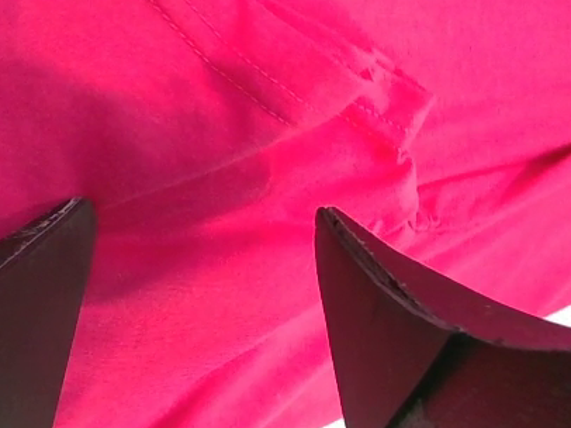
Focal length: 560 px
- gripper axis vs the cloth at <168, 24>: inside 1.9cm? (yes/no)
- no
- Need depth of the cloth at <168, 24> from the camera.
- 14.0cm
